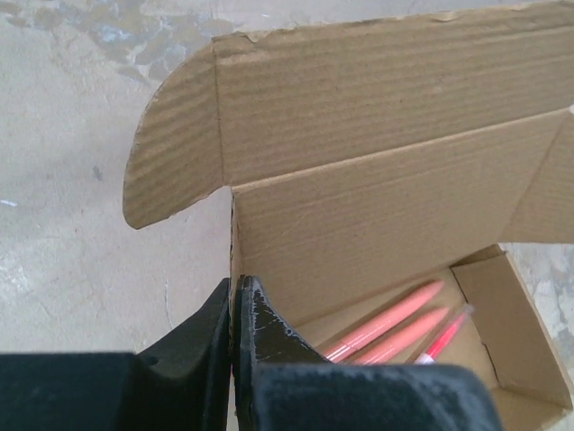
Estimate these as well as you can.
Q: Depth comparison between the surface at <186, 312> and the surface at <512, 164>: which is farther?
[1] the surface at <186, 312>
[2] the surface at <512, 164>
A: 1
Q: Depth comparison between the surface at <223, 178> and the box seen at <405, 206>: which is farther?
[1] the box seen at <405, 206>
[2] the surface at <223, 178>
A: 1
Q: Depth comparison between the surface at <346, 17> and the surface at <447, 268>: which is farther?
[1] the surface at <447, 268>
[2] the surface at <346, 17>
A: 2
Q: Depth comparison between the surface at <245, 214> and the surface at <270, 107>: which is farther?
[1] the surface at <270, 107>
[2] the surface at <245, 214>
A: 2
Q: how far is the box seen at <405, 206> from the surface at <512, 164> in real life
[1] 220 millimeters
[2] 115 millimeters
[3] 60 millimeters
[4] 420 millimeters
A: 3
